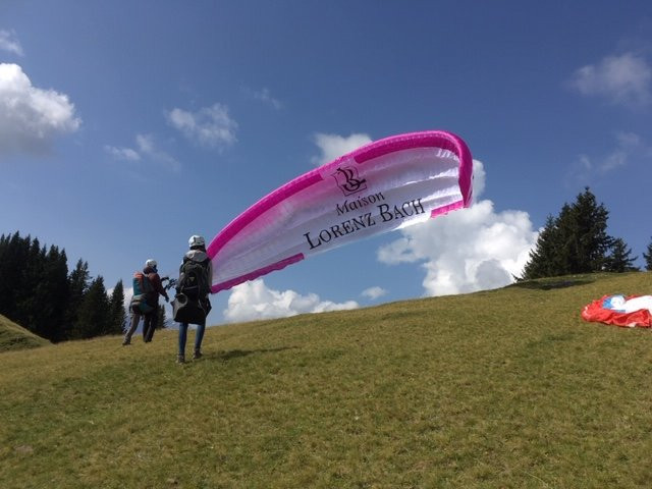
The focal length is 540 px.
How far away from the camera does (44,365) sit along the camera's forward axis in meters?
16.4

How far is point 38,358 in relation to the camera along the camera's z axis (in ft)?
62.4

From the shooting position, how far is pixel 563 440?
8.02m

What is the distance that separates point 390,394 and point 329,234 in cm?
1056

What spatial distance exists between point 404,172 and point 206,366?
11.1 meters

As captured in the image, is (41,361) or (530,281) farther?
(530,281)

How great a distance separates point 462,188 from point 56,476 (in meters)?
15.0

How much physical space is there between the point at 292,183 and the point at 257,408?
11.2 meters

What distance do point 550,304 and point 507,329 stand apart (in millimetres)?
5731

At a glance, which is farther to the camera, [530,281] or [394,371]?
[530,281]

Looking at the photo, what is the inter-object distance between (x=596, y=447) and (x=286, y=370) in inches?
265

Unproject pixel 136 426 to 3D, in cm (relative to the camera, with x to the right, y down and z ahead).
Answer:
(-345, 330, 985)

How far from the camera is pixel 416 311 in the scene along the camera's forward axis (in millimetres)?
19906

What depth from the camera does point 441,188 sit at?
20094 millimetres

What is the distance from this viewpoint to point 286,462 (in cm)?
805

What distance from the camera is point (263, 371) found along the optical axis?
12.5 metres

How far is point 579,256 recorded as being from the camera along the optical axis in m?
61.9

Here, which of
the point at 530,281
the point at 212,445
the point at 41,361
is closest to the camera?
the point at 212,445

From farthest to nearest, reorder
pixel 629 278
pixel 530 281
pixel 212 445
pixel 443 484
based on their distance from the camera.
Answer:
pixel 530 281, pixel 629 278, pixel 212 445, pixel 443 484

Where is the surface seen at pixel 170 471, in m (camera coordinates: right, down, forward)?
(-2.31, 3.38, 8.08)

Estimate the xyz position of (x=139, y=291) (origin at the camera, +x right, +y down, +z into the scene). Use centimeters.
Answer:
(-615, 156, 1784)

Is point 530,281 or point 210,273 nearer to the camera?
point 210,273

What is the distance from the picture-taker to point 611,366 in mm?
11469
